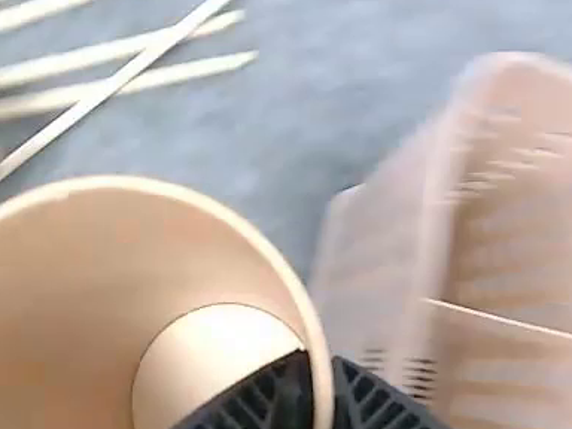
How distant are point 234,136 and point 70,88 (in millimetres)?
77

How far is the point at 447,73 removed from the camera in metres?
0.371

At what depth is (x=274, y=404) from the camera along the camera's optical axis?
0.116 metres

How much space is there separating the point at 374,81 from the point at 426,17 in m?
0.051

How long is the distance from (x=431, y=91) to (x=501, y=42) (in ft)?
0.176

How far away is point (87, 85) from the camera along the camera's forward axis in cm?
33.8

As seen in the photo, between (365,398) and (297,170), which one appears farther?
(297,170)

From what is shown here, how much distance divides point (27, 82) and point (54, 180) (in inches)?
1.88

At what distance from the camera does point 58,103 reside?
334 mm

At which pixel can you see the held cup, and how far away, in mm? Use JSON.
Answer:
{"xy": [72, 356], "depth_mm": 187}

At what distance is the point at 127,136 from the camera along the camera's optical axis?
1.102 ft

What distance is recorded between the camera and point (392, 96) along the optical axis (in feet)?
1.190

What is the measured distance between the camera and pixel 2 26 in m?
0.338

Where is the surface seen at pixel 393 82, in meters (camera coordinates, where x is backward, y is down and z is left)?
(-0.365, -0.071, -0.058)

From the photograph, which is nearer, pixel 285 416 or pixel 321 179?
pixel 285 416

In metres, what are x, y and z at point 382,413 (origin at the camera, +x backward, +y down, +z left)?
(-0.110, 0.034, -0.016)

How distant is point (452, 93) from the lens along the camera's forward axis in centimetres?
36.9
